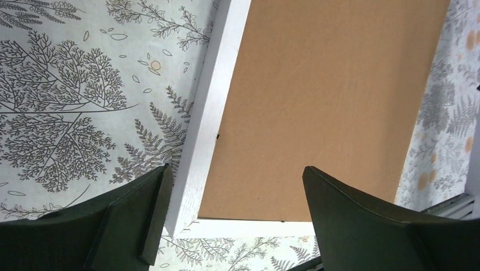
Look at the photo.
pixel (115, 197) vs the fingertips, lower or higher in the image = lower
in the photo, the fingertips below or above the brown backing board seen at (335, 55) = below
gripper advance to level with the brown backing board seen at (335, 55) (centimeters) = 15.3
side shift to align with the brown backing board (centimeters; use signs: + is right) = +10.3
